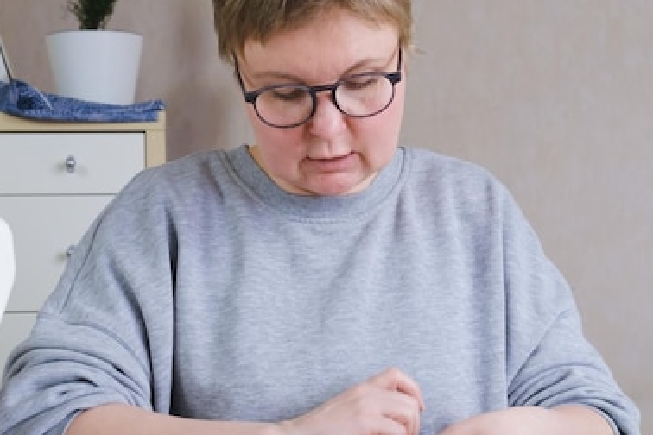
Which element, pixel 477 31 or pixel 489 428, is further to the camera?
pixel 477 31

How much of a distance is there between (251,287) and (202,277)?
0.06 metres

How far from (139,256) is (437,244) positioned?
1.17ft

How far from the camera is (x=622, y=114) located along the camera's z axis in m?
2.94

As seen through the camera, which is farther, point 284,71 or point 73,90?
point 73,90

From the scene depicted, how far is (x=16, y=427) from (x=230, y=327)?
0.27 meters

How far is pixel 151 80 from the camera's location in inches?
118

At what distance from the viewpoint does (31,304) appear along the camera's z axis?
99.3 inches

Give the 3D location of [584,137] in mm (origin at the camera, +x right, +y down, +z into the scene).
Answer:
(592, -184, 2951)

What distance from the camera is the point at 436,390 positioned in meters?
1.46

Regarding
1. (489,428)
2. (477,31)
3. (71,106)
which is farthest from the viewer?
(477,31)

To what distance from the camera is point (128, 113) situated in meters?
2.54

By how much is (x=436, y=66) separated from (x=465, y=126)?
16 centimetres

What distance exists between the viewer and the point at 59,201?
2520 mm

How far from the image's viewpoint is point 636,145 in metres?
2.94

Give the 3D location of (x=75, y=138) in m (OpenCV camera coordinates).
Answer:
(-0.50, -0.16, 2.53)

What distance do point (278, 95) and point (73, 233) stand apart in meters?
1.22

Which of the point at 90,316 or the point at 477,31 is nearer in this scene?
the point at 90,316

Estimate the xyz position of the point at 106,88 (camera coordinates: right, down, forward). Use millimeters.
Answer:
(-467, -273, 2706)

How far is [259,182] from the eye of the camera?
1552mm

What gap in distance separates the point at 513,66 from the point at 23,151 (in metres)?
1.14

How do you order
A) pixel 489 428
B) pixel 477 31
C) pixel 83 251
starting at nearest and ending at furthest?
pixel 489 428 < pixel 83 251 < pixel 477 31

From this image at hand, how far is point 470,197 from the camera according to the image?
5.20ft
